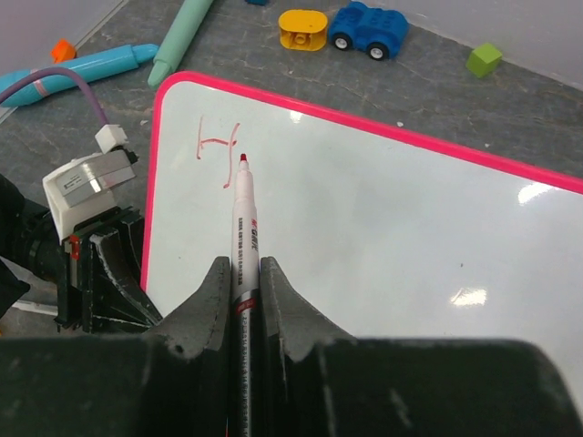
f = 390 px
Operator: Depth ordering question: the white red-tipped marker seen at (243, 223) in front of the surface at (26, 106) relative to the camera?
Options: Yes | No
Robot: Yes
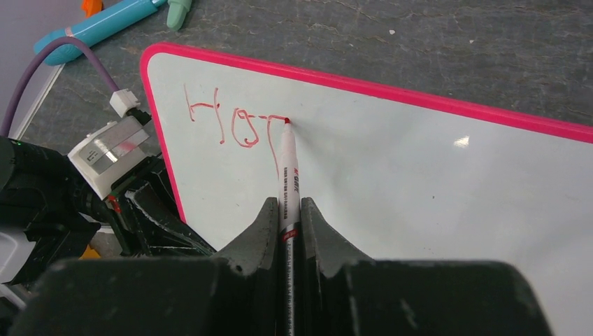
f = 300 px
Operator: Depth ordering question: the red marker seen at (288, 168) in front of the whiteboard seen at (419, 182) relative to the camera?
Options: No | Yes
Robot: Yes
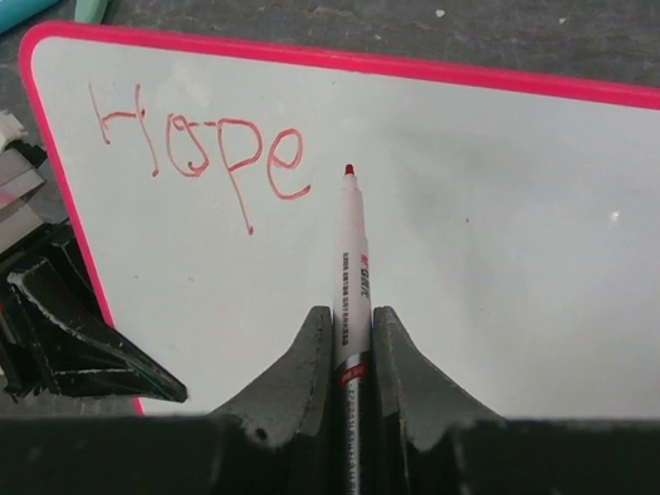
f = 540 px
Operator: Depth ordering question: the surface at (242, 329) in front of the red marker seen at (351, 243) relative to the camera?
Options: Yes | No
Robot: No
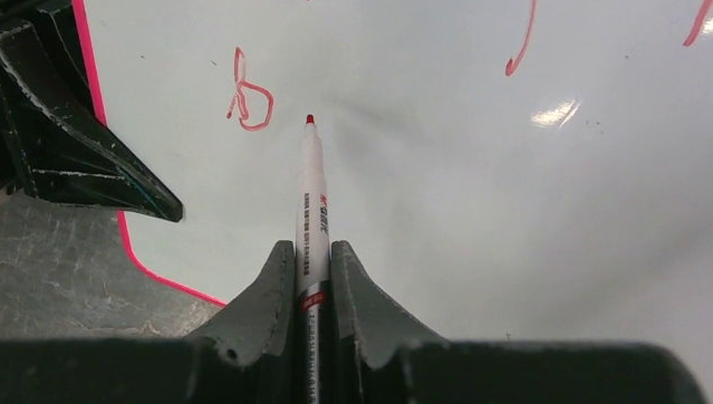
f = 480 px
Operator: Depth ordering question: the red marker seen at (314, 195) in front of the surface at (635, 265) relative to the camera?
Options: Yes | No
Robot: Yes
